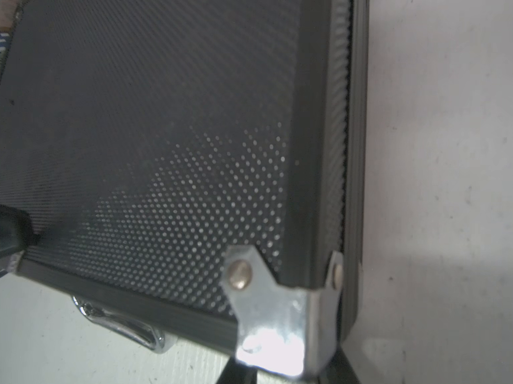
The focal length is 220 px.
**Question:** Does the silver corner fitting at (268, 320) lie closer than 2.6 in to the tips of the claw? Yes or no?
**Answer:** Yes

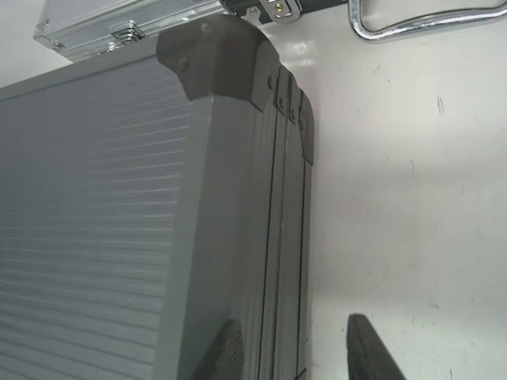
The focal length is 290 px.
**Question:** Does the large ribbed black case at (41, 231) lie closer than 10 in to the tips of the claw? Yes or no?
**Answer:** Yes

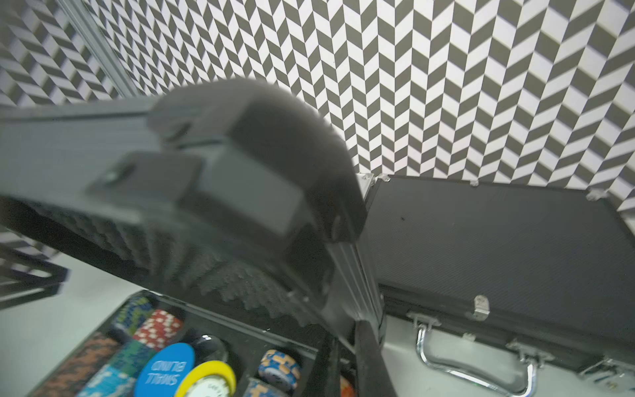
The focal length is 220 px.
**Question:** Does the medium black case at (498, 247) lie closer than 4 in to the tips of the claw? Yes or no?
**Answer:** No

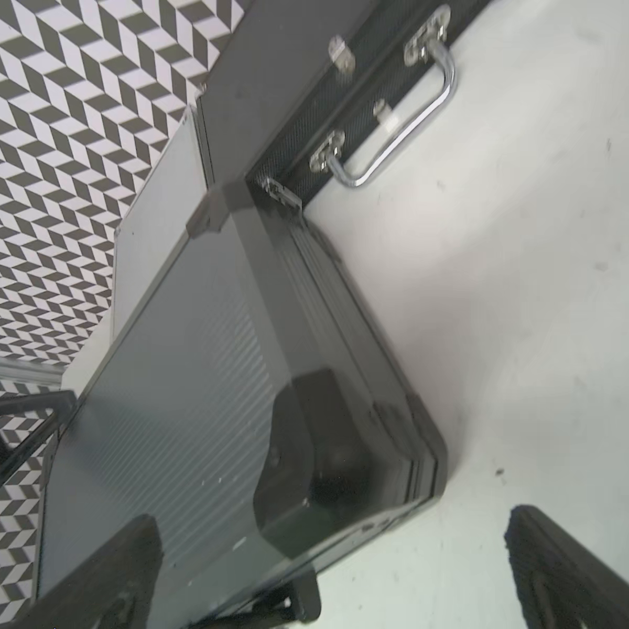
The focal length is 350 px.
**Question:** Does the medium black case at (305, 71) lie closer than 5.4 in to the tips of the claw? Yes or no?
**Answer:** No

